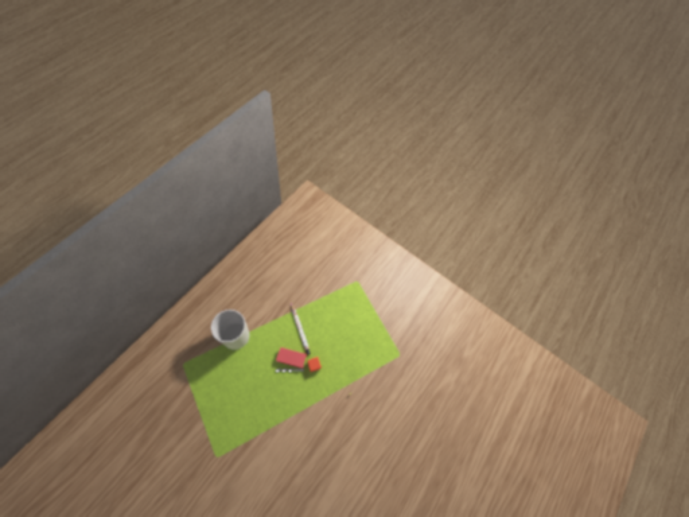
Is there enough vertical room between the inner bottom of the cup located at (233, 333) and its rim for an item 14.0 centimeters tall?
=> nope
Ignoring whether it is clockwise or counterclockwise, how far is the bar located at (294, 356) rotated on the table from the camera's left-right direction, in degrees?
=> 14°
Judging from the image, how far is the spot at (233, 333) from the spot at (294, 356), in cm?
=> 16.4 centimeters
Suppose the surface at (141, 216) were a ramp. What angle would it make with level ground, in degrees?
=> 90°
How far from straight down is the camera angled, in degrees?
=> 26°
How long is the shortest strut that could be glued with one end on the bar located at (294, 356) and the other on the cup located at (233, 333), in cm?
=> 8.3 centimeters
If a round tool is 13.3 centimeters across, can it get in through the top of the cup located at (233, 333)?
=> nope
